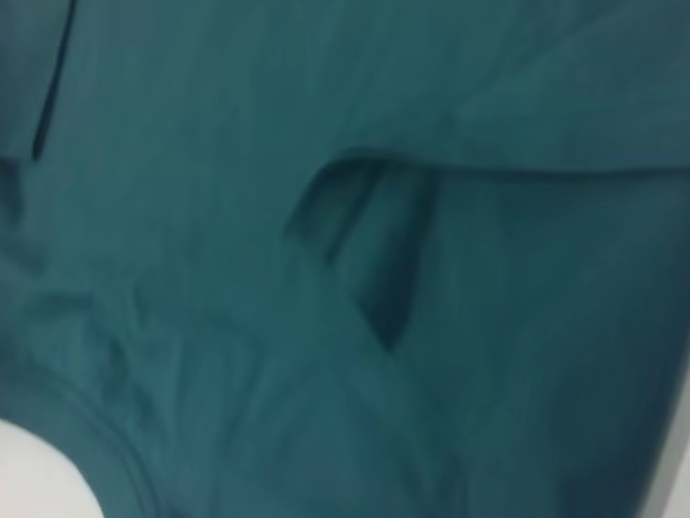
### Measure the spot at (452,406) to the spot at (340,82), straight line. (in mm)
136 millimetres

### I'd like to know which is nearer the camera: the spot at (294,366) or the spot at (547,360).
the spot at (547,360)

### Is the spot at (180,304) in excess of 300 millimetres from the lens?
yes

